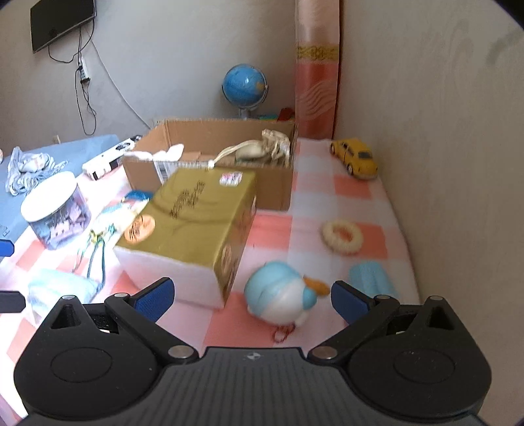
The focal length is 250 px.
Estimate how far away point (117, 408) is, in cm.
3.2
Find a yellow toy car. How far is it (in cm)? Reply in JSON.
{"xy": [353, 153], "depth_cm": 35.1}
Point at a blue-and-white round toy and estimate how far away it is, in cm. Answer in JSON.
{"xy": [281, 296], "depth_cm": 16.4}
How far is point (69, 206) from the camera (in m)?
0.253
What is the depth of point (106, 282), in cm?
21.8
